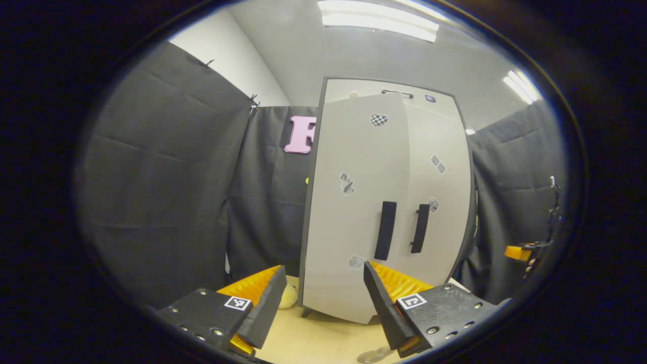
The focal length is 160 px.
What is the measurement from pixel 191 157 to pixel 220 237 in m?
0.57

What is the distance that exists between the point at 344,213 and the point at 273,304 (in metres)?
0.33

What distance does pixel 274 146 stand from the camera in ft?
3.47

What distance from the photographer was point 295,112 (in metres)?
1.12

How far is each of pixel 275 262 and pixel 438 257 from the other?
0.94m

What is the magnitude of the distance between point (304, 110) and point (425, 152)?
1.01 metres

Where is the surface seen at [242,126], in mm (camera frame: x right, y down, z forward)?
(-615, -514, 1060)

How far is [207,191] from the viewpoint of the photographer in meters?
0.78

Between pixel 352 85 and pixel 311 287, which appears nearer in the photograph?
pixel 311 287

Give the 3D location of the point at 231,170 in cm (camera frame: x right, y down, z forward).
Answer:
(-62.2, -11.5, 97.7)

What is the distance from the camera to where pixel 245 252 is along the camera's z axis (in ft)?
2.97

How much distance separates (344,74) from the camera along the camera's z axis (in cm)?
192.9

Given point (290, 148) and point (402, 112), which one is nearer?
point (402, 112)

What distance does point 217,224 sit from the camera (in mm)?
824

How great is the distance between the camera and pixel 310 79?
2.11m

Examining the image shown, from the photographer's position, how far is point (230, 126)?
942 mm

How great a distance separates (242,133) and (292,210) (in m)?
0.76

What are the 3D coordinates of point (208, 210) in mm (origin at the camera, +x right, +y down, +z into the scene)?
(-679, 170, 776)

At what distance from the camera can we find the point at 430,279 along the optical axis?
36.0cm

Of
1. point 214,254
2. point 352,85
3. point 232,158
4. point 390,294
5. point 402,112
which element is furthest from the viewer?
point 232,158

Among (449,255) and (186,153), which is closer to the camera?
(449,255)

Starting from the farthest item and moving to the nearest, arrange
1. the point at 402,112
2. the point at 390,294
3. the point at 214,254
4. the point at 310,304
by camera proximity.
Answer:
the point at 214,254, the point at 310,304, the point at 402,112, the point at 390,294

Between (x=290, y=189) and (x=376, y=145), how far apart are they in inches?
28.64
